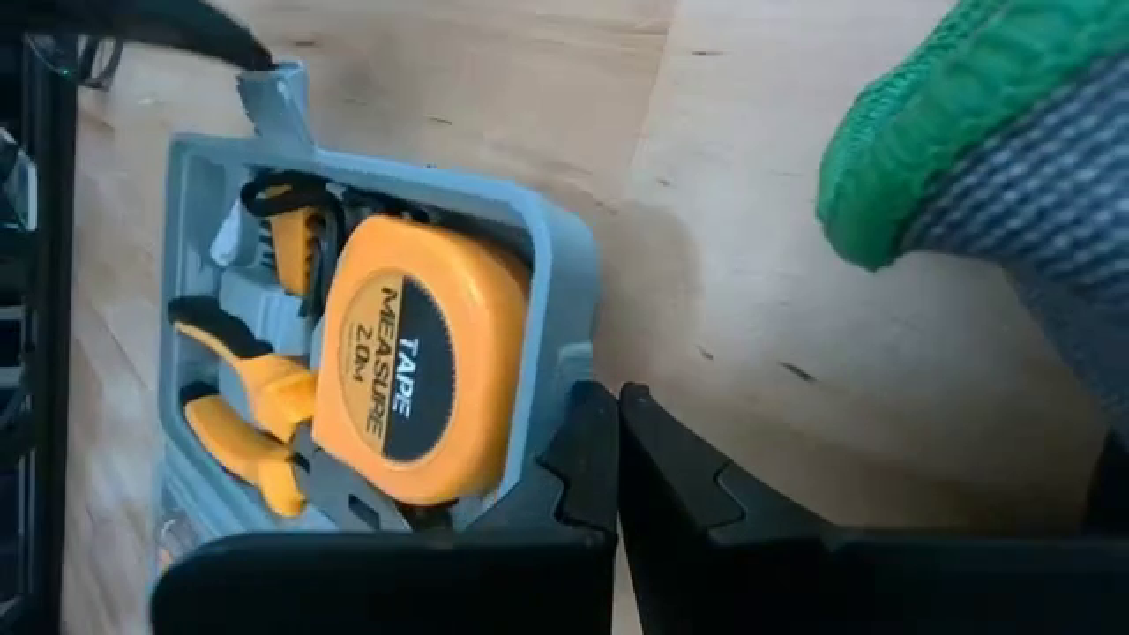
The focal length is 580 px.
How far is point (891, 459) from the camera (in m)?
0.08
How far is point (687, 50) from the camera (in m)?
0.10
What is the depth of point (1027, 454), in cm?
7.2
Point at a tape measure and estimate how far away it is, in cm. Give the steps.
Pixel: (429, 291)
Endpoints: (396, 497), (441, 228)
Span in pixels = √((441 − 396)² + (497 − 228)²) = 273 px
Real span ≈ 5.3 cm
Distance from the camera = focal length × real span ÷ span in pixels = 580 × 5.3 ÷ 273 = 11.3 cm
